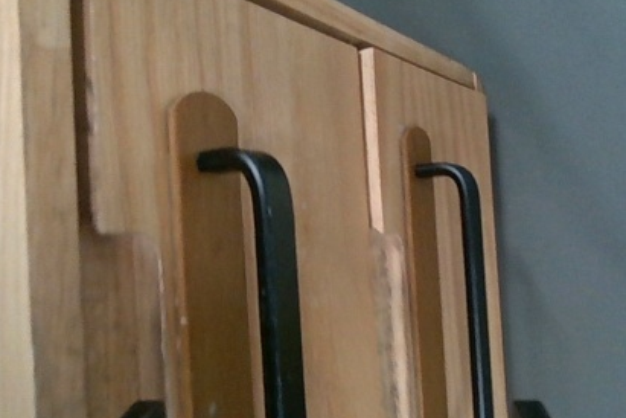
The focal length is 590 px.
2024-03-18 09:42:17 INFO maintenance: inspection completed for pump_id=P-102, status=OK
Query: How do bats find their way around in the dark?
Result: Many bats use echolocation, making high-pitched calls and listening for the echoes.
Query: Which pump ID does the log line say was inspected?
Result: The log line says pump P-102 was inspected.
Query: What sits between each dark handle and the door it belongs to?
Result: A rounded brown backing plate lies on the door behind each handle.
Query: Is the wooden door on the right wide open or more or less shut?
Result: More or less shut
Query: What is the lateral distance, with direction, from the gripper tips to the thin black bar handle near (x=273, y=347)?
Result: Left by 0.8 in
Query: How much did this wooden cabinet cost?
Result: The photo can't tell us that
